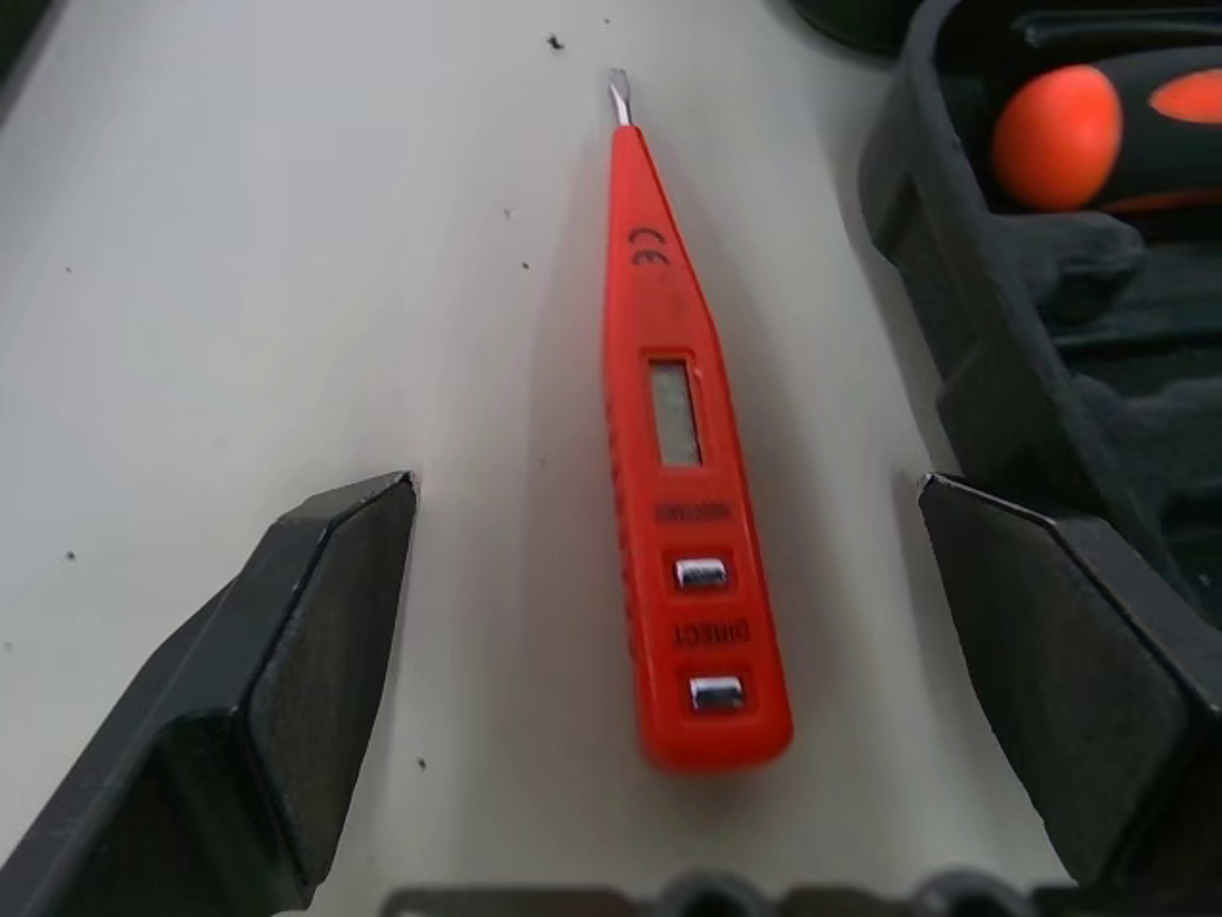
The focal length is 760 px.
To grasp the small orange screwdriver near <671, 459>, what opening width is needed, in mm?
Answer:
About 16 mm
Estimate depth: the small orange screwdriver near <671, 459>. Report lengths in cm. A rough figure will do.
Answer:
About 10 cm
